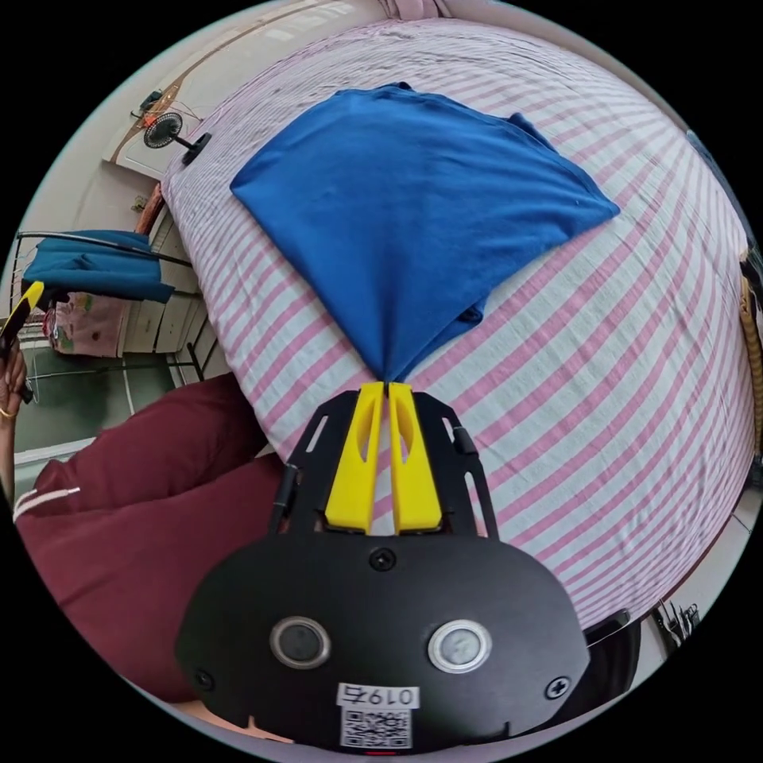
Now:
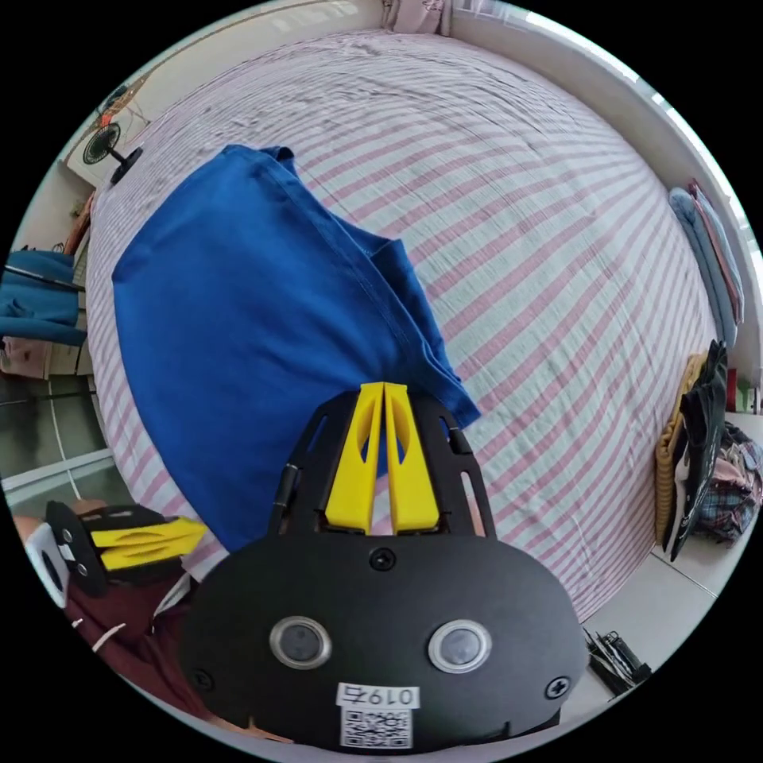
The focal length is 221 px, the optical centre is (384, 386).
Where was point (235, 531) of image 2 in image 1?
[396, 337]
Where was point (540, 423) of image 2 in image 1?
[652, 232]
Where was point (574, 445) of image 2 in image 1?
[682, 261]
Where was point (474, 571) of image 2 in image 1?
on the gripper
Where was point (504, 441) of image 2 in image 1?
[636, 236]
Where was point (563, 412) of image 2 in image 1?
[663, 231]
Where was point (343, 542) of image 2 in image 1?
on the gripper
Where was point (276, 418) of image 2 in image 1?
[460, 198]
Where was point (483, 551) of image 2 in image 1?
on the gripper
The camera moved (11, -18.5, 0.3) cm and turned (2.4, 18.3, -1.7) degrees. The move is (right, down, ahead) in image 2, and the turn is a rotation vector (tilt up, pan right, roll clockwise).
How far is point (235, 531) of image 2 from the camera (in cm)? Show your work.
Match in image 1: (396, 337)
Lens distortion: too large to triangulate
Depth by eye: about 17.1 cm
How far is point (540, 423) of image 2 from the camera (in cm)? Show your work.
Match in image 1: (652, 232)
Lens distortion: too large to triangulate
Depth by eye: about 17.2 cm
